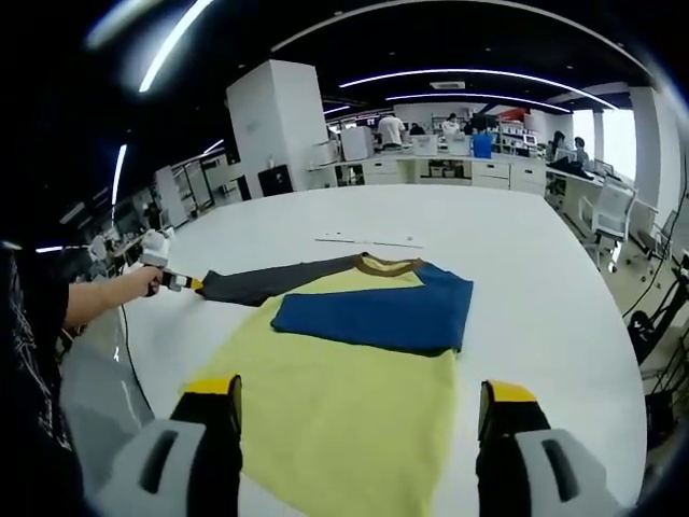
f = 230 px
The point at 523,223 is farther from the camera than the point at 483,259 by 0.11 m.
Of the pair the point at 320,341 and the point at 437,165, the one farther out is the point at 437,165.
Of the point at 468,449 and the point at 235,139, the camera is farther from the point at 235,139.
